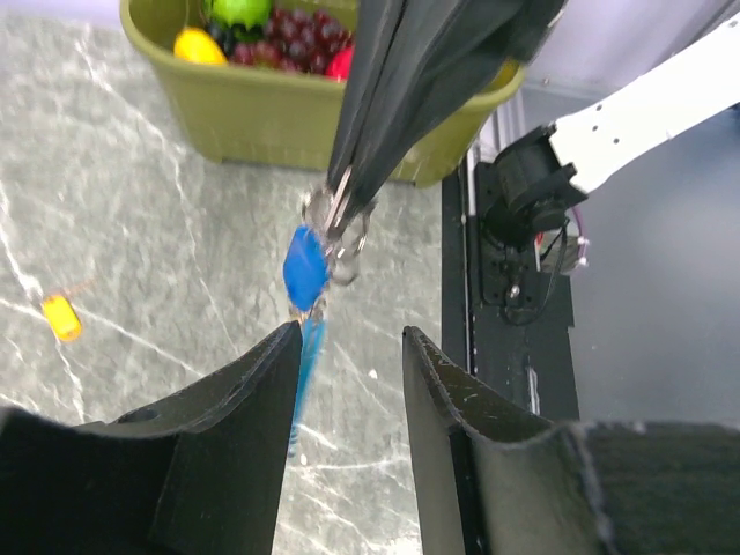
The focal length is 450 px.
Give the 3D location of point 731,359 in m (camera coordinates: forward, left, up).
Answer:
(0.541, -0.438, -0.095)

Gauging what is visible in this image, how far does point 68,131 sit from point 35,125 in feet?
0.123

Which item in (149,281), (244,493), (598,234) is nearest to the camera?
(244,493)

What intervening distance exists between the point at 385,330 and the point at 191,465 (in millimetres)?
434

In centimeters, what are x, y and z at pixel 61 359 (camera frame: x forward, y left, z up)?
(43.1, 29.5, -7.6)

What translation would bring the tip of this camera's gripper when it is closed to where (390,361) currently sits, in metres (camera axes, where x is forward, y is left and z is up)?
(0.330, -0.029, -0.068)

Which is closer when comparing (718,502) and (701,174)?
(718,502)

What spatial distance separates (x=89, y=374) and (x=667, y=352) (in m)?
0.631

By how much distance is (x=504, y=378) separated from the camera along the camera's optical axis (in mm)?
487

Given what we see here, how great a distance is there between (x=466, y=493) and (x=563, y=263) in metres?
0.550

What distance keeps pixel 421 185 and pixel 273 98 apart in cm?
22.2

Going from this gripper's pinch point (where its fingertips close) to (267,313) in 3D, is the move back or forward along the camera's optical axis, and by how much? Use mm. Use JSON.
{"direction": "forward", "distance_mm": 330}

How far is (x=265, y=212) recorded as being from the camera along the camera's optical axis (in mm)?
526

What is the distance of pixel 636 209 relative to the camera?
61.0 centimetres

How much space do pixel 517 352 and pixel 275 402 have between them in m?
0.435

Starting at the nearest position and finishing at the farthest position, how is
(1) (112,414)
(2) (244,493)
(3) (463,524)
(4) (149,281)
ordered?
(3) (463,524), (2) (244,493), (1) (112,414), (4) (149,281)

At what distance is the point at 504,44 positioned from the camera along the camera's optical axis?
152 mm

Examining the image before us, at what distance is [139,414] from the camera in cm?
7.5

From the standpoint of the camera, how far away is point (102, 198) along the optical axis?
0.503 meters

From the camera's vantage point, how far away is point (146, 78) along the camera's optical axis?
57.7 centimetres

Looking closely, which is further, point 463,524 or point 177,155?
point 177,155

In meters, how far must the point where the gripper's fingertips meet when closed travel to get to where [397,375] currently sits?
0.337

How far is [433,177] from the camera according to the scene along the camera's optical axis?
0.552 meters

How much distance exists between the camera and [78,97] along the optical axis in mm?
550

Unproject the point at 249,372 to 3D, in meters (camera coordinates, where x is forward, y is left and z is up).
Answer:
(0.100, 0.026, -0.020)

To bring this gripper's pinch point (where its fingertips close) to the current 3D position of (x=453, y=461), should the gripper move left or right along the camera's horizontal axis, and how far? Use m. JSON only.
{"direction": "right", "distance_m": 0.018}

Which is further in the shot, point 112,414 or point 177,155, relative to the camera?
point 177,155
